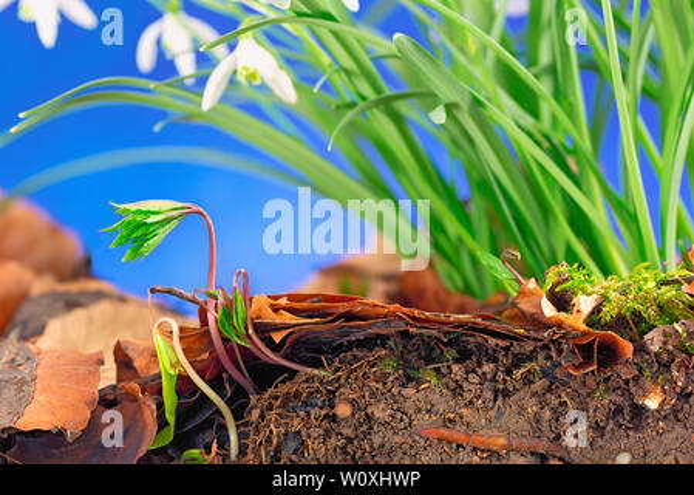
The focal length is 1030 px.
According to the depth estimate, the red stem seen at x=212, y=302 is 0.316 metres from the camera.
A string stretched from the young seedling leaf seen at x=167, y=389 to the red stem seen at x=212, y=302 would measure 0.029 metres.
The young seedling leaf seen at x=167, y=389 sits 0.310 metres from the camera.
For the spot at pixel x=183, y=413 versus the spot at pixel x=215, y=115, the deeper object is the spot at pixel x=215, y=115.
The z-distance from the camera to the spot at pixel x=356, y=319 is 0.319 metres.
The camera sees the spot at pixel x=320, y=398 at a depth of 0.312 metres.
